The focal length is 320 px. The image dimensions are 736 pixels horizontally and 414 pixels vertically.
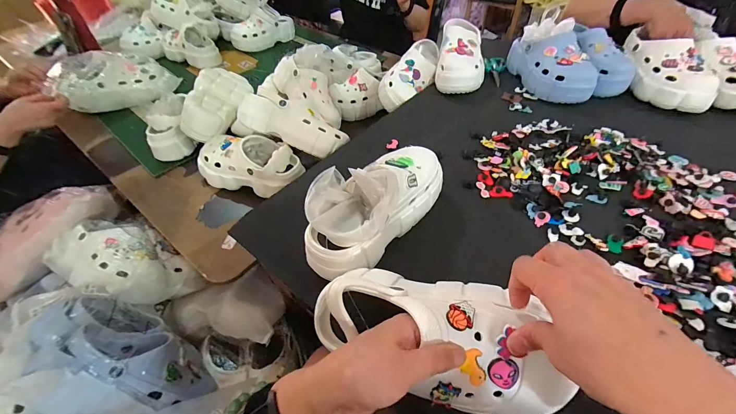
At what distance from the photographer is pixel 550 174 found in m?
0.547

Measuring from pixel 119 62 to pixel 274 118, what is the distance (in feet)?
2.204

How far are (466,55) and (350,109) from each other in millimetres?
319

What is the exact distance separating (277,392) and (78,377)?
343 mm

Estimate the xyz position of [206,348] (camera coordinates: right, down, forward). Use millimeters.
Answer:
(-324, 285, 641)

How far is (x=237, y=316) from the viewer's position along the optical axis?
629mm

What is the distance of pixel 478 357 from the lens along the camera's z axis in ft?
0.876

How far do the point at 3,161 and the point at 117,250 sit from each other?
0.423m

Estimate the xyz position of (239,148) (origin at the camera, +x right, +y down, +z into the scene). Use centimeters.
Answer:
(-26.8, -12.2, 66.5)

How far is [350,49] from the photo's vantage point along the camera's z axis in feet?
3.209

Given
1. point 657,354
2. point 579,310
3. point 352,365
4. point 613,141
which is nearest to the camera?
point 657,354

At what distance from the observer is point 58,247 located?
62.0cm

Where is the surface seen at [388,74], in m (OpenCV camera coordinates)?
(0.053, -0.339, 0.813)

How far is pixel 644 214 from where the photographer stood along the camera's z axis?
485 millimetres

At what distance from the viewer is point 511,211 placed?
51.3 centimetres

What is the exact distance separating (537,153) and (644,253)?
0.765ft

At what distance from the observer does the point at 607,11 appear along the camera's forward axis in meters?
0.772

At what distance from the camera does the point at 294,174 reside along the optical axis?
66.8cm

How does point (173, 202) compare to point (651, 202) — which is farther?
point (173, 202)

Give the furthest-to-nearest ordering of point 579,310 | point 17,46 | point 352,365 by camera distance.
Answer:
point 17,46 > point 352,365 > point 579,310

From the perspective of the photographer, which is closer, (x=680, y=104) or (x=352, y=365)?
(x=352, y=365)

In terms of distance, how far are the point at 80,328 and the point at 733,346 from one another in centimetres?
81.2

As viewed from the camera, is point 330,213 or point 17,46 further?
point 17,46
